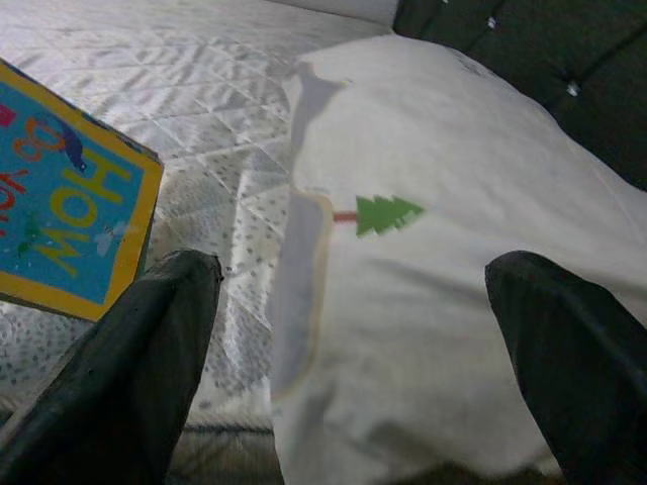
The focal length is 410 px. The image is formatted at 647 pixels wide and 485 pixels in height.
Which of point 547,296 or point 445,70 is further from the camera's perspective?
point 445,70

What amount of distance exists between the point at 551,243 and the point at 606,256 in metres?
0.032

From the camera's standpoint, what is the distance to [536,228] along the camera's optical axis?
259mm

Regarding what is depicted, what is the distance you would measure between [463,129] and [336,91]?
0.489 ft

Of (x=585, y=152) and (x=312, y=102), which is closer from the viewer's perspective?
(x=585, y=152)

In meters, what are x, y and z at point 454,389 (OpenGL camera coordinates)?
(0.080, -0.092, -0.249)

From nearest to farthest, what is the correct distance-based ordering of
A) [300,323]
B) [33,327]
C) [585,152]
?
[300,323]
[33,327]
[585,152]

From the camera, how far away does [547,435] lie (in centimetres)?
8.1

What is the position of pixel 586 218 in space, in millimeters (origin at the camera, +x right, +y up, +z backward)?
(176, 12, -273)

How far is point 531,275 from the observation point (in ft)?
0.282

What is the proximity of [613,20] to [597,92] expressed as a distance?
0.249 ft

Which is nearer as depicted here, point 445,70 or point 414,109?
point 414,109

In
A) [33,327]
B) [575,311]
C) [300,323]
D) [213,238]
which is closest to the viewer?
[575,311]

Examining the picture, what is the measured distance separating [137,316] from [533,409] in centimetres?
7.9

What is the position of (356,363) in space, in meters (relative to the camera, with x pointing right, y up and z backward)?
(0.021, -0.077, -0.251)

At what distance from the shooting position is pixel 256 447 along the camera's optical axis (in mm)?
288

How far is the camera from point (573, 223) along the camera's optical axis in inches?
10.51

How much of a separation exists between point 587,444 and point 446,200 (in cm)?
22.1

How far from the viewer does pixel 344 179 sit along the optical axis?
319 mm

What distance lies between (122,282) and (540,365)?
28.4 cm

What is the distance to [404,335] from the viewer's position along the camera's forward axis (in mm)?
249

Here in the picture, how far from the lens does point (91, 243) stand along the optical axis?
0.291m

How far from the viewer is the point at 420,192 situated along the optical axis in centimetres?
28.6
